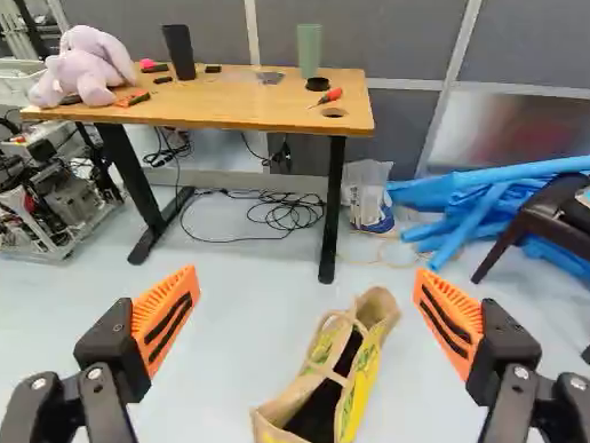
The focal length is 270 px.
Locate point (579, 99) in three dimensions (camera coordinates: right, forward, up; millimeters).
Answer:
(1242, 1104, 535)

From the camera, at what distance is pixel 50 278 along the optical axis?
1245 mm

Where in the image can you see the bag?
[359,392]

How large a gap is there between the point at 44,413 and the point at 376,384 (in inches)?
39.16

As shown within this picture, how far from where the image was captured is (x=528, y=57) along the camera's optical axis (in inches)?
40.57

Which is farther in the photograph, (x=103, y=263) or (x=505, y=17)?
(x=103, y=263)

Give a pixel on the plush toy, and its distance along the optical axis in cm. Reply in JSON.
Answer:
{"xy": [87, 66], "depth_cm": 78.9}

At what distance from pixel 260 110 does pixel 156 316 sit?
0.762 m

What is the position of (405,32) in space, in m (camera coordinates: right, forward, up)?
(0.426, 1.019, 0.729)

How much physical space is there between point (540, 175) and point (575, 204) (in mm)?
257

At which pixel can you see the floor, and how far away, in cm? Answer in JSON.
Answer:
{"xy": [215, 333], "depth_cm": 103.7}

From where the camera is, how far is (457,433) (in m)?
0.788

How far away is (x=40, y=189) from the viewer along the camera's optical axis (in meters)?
1.135

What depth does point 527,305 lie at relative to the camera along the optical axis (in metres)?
1.077

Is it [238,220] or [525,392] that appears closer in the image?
[525,392]

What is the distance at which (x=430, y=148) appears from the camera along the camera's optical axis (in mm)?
1340

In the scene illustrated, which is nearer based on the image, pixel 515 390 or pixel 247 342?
pixel 515 390

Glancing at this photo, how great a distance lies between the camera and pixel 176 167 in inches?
65.83

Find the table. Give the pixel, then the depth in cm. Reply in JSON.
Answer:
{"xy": [239, 102], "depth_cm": 84.2}

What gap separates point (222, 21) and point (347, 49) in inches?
19.64

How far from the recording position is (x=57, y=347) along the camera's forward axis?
1.012 m
